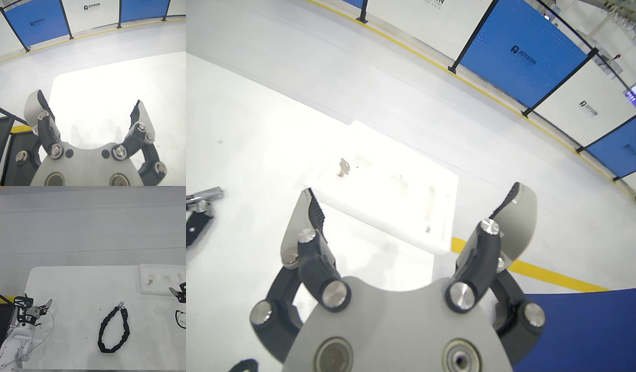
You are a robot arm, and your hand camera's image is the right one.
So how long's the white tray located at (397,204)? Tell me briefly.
About 11.9 inches, I think.
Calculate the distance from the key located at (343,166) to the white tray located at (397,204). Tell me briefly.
I get 5.0 inches.
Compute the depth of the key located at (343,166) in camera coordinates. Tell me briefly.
12.5 inches from the camera.
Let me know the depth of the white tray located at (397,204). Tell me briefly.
The white tray located at (397,204) sits about 13.5 inches away.
